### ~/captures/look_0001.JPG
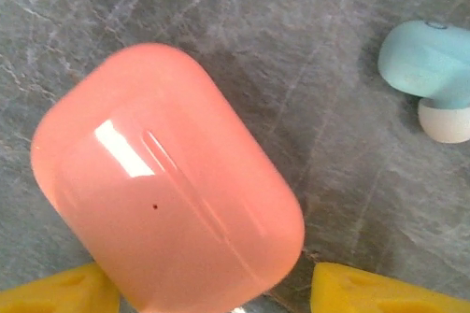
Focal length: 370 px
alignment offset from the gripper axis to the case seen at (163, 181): left 0.4 inches; up 1.3 inches
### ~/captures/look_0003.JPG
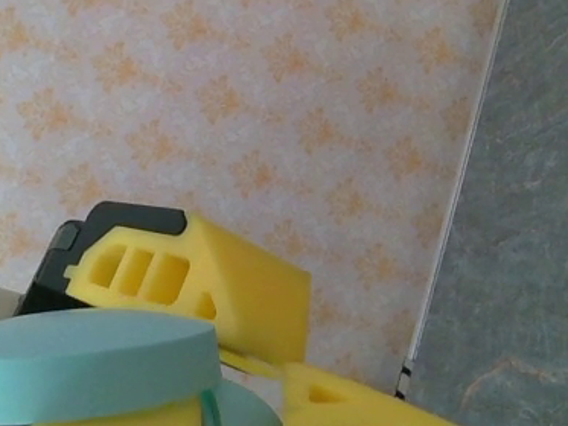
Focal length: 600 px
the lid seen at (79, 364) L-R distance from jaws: left 0.8 inches
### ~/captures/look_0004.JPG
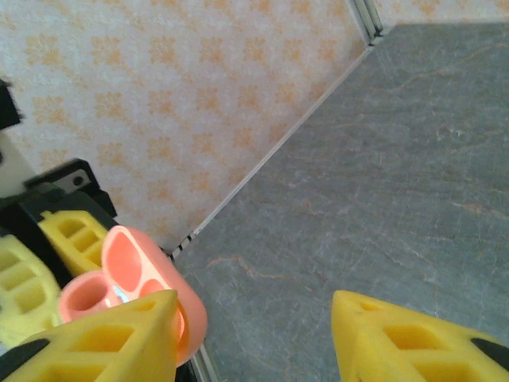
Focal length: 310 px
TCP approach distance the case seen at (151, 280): 0.4 inches
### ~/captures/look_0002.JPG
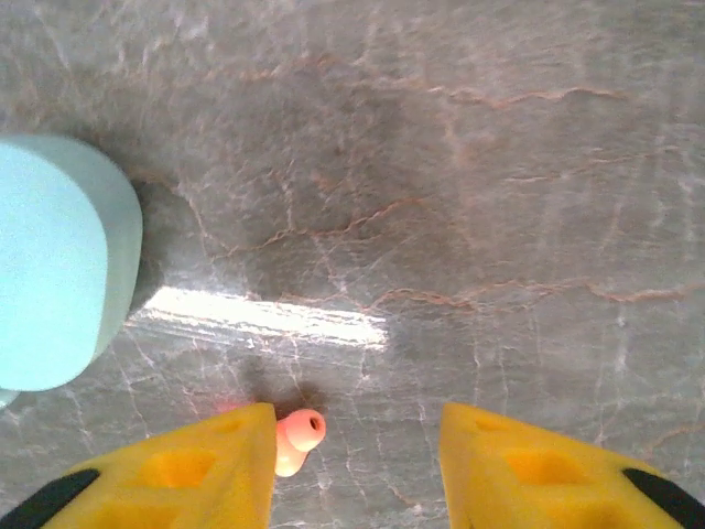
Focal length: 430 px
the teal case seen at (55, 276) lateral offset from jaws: left 2.5 inches
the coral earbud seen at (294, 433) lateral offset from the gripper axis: left 0.7 inches
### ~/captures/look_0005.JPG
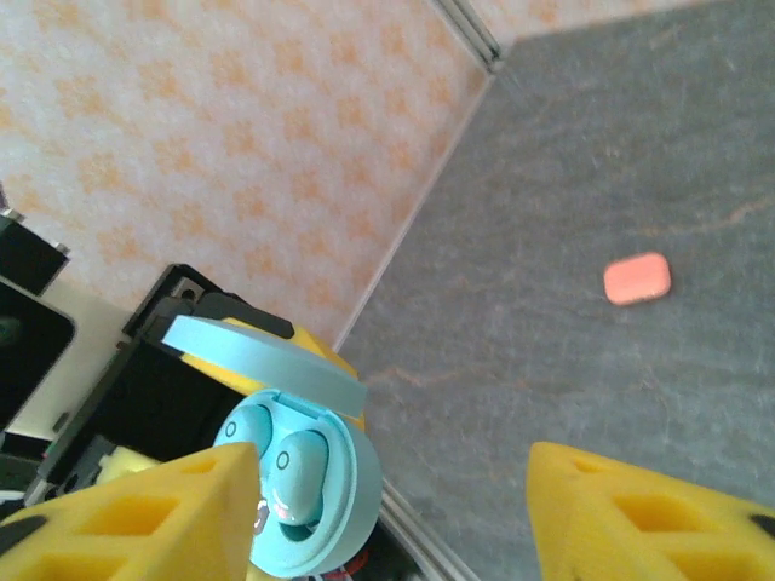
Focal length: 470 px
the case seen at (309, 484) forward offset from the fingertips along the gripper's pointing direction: 0.4 inches
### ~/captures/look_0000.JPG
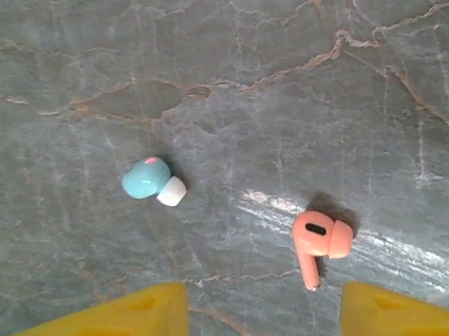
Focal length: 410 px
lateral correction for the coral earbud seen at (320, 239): right 0.8 inches
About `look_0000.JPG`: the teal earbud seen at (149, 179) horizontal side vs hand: left
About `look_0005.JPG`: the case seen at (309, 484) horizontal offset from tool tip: left 0.8 inches
